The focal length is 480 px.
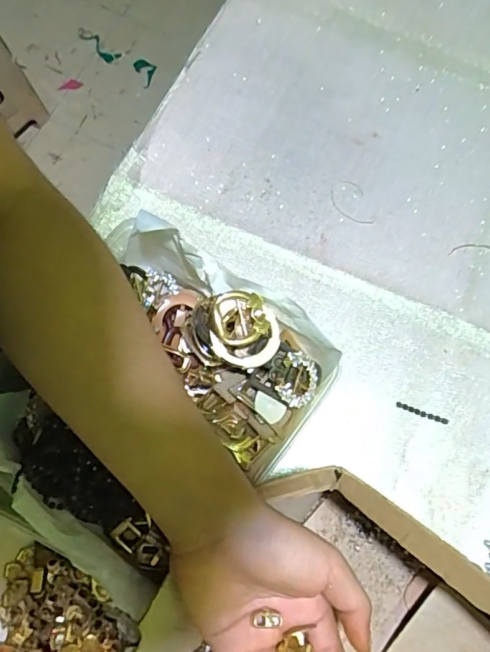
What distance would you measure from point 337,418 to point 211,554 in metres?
0.172

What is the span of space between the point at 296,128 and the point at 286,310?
0.206 metres

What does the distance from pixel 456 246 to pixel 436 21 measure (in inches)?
8.81

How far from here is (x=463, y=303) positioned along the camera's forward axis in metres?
0.407

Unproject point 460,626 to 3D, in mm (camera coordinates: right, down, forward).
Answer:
(136, 190, 302)

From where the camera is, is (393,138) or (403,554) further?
(393,138)

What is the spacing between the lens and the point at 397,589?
327 mm

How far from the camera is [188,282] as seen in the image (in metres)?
0.374

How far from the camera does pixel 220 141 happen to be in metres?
0.440

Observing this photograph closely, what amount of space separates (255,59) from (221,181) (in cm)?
13.9

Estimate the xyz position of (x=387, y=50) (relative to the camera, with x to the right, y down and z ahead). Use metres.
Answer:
(0.137, -0.265, 0.461)

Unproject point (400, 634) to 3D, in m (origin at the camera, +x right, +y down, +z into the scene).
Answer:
(0.099, 0.197, 0.305)

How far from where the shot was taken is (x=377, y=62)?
460 mm

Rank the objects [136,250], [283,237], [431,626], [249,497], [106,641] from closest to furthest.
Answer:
[249,497] → [106,641] → [431,626] → [136,250] → [283,237]

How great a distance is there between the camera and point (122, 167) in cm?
42.3

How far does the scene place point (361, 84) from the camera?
45.6 centimetres

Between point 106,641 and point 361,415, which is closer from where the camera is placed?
point 106,641

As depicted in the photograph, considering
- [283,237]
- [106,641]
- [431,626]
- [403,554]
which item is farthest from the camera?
[283,237]

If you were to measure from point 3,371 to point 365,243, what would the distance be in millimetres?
304

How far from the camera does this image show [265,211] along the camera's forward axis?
429 mm

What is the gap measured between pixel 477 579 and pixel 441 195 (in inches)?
12.55

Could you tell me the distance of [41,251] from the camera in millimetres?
236
